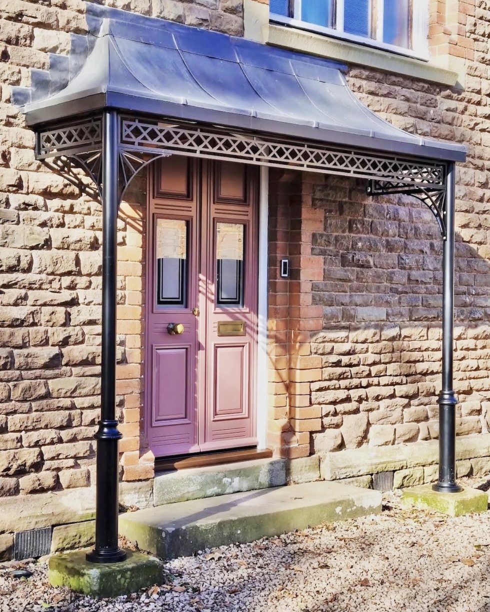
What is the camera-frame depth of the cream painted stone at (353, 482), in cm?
790.2
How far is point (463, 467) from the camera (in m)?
8.938
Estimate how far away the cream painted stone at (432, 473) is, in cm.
864.1
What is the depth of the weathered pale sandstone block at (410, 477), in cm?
838.3
